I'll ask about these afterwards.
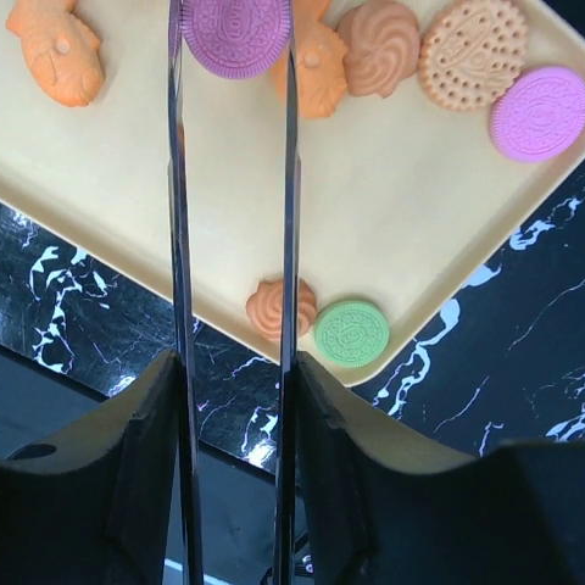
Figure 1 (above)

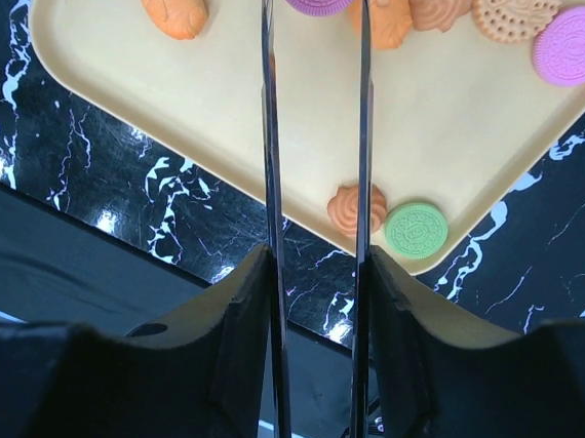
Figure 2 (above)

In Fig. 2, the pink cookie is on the right.
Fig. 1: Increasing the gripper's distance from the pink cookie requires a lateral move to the left.
